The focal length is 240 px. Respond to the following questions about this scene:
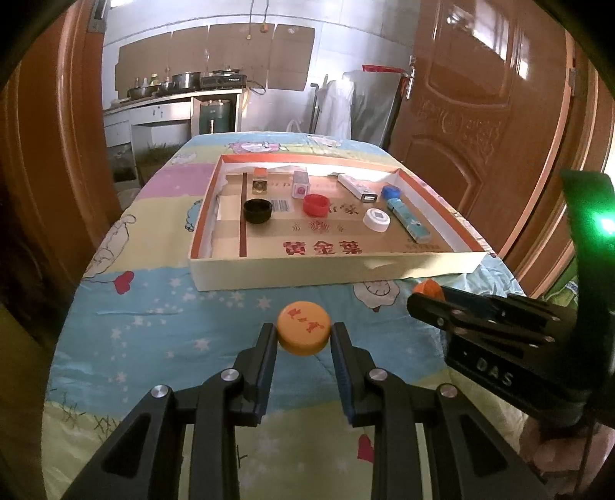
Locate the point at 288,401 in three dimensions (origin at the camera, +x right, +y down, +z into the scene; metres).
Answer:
(-0.010, 0.078, 0.122)

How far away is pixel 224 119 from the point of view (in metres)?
1.39

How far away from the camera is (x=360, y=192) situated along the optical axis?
0.29m

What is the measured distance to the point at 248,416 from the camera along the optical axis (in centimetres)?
6.5

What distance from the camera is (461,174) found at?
1.987ft

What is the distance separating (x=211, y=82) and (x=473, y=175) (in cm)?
155.4

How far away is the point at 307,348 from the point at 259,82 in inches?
84.44

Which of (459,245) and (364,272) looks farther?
(459,245)

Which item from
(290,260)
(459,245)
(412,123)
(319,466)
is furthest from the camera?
(412,123)

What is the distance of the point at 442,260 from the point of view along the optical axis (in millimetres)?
199

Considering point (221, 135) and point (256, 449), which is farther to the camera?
point (221, 135)

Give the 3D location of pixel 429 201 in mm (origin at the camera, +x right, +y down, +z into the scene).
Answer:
(183, -98, 303)

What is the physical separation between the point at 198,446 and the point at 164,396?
0.084 feet

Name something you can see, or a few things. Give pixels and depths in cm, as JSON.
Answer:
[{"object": "yellow-orange cap", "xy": [303, 327], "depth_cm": 11.9}, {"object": "shallow cardboard tray", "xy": [331, 269], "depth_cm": 17.8}, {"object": "kitchen counter", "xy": [170, 97], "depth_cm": 105.5}, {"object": "lighter", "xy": [408, 220], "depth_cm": 26.8}, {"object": "blue cap", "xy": [390, 190], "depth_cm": 32.0}, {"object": "white cap", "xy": [377, 219], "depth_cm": 24.8}]

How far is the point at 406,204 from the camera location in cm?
32.4

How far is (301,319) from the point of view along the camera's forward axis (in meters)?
0.12

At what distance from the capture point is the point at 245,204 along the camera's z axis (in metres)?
0.23

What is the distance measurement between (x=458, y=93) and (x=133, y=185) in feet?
7.06
